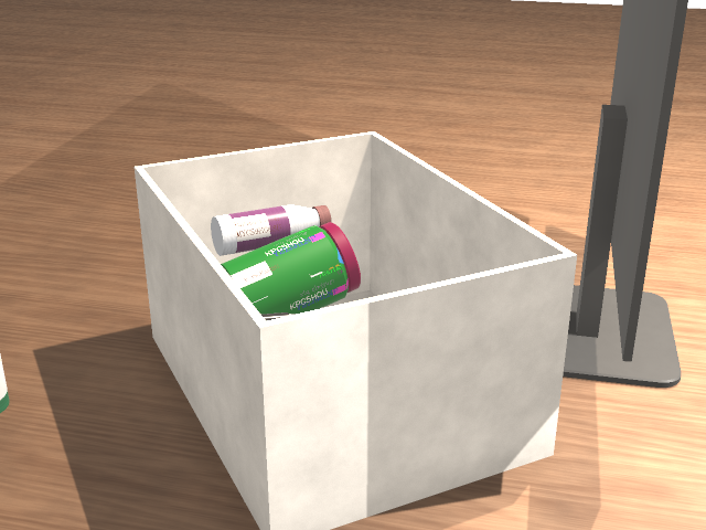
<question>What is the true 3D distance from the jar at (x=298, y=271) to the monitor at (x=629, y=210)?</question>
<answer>around 13.1 in</answer>
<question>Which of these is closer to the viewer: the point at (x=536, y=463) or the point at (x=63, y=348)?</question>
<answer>the point at (x=536, y=463)</answer>
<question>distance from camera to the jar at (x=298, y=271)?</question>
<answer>around 36.2 in</answer>
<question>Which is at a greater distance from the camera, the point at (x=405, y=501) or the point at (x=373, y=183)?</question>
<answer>the point at (x=373, y=183)</answer>
